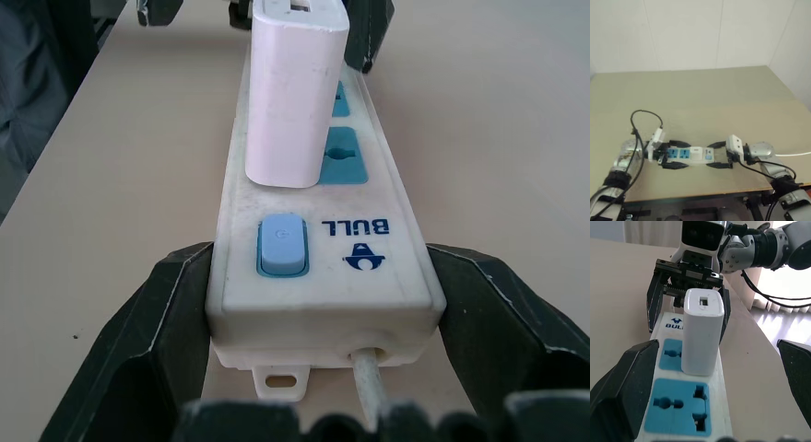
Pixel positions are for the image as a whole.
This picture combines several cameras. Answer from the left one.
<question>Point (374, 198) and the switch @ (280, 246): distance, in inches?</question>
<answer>Around 1.3 inches.</answer>
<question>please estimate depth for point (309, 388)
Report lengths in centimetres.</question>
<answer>I'd say 10.7 centimetres.</answer>
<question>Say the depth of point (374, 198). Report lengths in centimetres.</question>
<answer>I'd estimate 10.4 centimetres.</answer>
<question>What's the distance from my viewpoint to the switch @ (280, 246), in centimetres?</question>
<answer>8.7 centimetres from the camera.</answer>
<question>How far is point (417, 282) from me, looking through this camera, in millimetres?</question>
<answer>Roughly 85 millimetres.</answer>
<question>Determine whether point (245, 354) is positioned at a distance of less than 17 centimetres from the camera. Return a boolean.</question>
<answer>True</answer>
